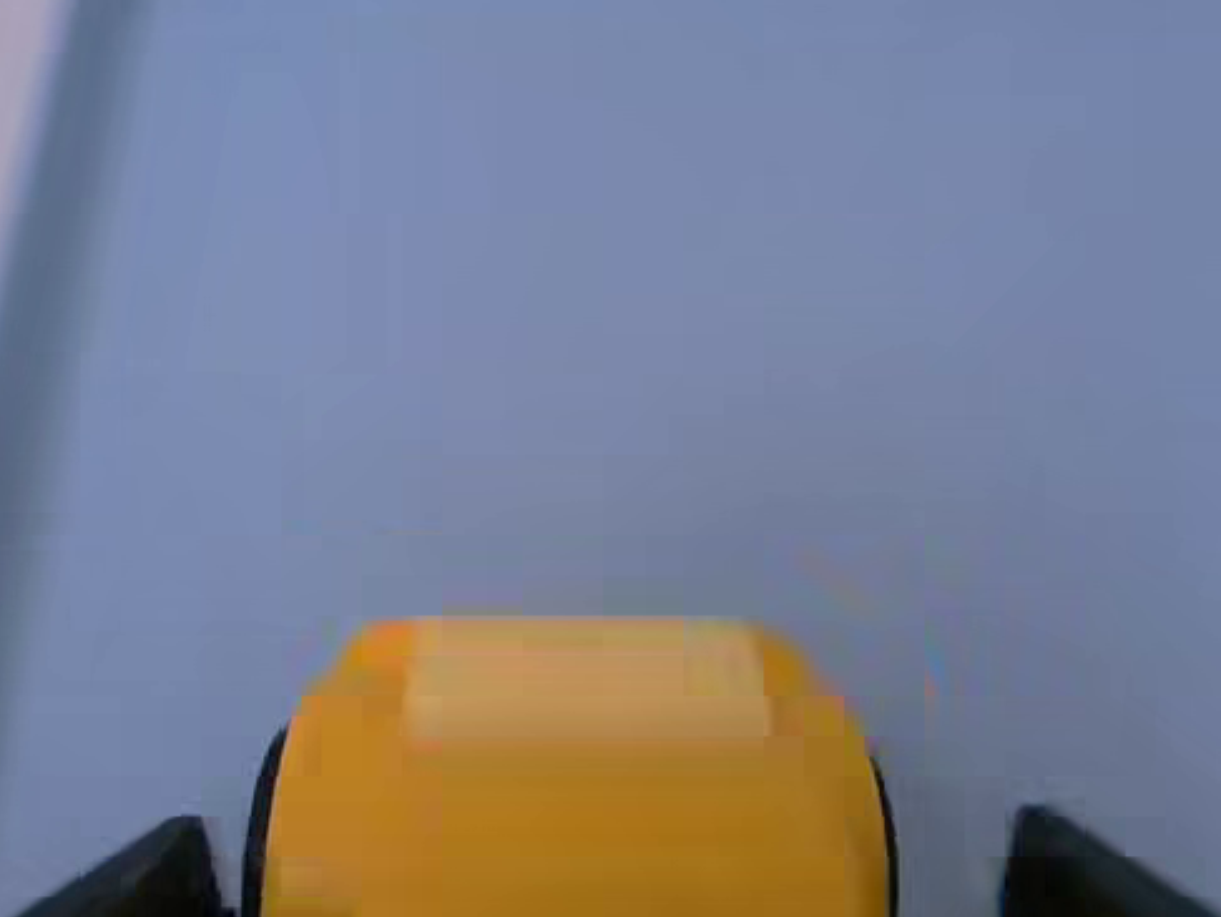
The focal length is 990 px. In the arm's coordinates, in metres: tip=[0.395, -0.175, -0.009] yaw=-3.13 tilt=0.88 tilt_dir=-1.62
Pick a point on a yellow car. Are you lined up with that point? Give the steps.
Yellow car: at (576, 898)
Where the gripper would land, going straight down: (613, 867)
Offset right in the picture: about -0.004 m
Offset up in the picture: about -0.004 m
Picture right, in the arm's axes = (cos(yaw), sin(yaw)) = (cos(-3.13), sin(-3.13)) = (-1.000, -0.012)
Picture up, in the arm's axes = (-sin(yaw), cos(yaw)) = (0.012, -1.000)
Move = offset right * picture right + offset up * picture up = -0.004 * (-1.000, -0.012) + (-0.004) * (0.012, -1.000) = (0.004, 0.004) m
Goal = tip + move = (0.395, -0.175) + (0.004, 0.004) = (0.399, -0.171) m
Distance to move = sqrt(0.004^2 + 0.004^2) = 0.006 m
Lined up (within 0.02 m)? 0.006 < 0.02, so yes
